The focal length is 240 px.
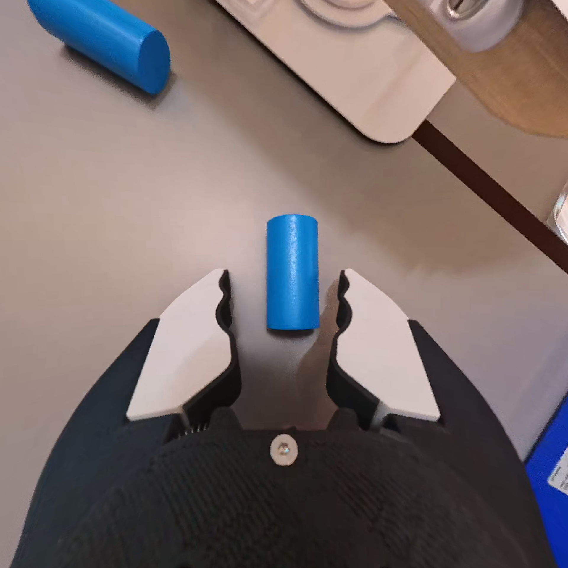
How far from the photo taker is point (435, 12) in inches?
2.59

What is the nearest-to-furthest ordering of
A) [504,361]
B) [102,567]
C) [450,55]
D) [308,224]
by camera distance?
[102,567] → [450,55] → [308,224] → [504,361]

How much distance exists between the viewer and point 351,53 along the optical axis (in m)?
0.172

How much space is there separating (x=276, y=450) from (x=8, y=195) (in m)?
0.190

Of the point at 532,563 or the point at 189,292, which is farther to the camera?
the point at 189,292

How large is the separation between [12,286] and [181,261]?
0.086m

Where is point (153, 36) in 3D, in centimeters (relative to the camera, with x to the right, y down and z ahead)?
(-7.0, -13.2, 12.7)

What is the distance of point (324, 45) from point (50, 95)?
178mm

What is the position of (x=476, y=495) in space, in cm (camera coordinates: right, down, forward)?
(3.7, 4.1, 4.6)

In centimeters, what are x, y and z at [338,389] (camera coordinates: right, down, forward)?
(1.7, 3.2, 7.3)

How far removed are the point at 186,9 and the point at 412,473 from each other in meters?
0.263

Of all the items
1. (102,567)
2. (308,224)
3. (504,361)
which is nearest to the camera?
(102,567)

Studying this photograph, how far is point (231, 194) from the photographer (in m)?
0.152

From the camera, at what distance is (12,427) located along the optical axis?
12.1 cm

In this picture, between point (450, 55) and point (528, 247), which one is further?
point (528, 247)

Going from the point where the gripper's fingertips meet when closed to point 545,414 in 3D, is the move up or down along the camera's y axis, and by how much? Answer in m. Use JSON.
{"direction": "down", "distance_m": 0.102}

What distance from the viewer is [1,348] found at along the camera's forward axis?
0.406ft

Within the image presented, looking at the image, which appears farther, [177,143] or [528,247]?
[528,247]

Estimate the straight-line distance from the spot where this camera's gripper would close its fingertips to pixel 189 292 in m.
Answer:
0.059

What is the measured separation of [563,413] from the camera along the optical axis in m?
0.168

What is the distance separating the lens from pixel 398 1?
0.076 meters

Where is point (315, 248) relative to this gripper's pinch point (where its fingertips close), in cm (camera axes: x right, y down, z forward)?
(1.7, -1.2, -1.1)

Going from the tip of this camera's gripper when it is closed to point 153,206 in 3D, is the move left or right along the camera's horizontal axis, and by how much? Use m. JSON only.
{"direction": "left", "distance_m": 0.079}

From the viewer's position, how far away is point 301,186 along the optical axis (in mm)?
160

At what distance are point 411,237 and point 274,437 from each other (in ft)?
0.538

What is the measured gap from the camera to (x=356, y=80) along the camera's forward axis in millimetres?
170

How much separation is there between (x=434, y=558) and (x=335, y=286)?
127 mm
